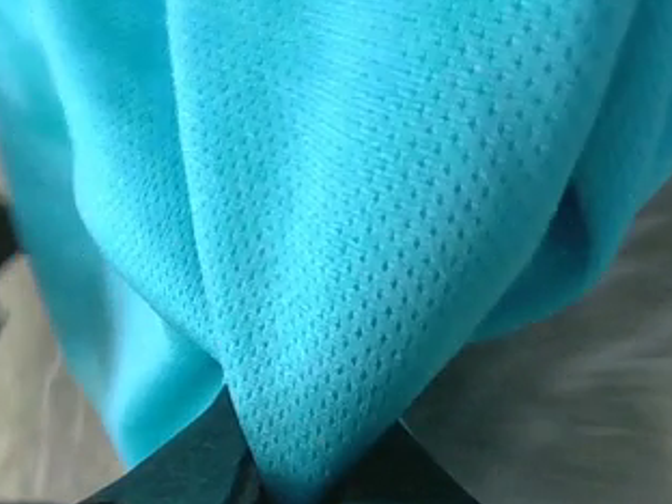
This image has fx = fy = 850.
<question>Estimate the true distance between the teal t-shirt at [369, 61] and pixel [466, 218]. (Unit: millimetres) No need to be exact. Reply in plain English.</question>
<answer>Measured point to point, the teal t-shirt at [369, 61] and pixel [466, 218] are 25 mm apart.</answer>
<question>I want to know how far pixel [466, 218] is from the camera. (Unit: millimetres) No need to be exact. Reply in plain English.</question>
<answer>The picture puts pixel [466, 218] at a depth of 95 mm.</answer>
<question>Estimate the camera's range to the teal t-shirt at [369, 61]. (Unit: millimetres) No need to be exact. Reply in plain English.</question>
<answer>The z-distance from the camera to the teal t-shirt at [369, 61] is 105 mm.</answer>
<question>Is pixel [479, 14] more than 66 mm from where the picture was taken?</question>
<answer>Yes.</answer>
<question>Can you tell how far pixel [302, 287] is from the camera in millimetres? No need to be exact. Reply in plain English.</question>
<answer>The depth at pixel [302, 287] is 99 mm.</answer>
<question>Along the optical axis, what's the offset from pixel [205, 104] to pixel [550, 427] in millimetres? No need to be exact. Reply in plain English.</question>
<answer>Pixel [550, 427] is farther from the camera than pixel [205, 104] by 56 mm.</answer>
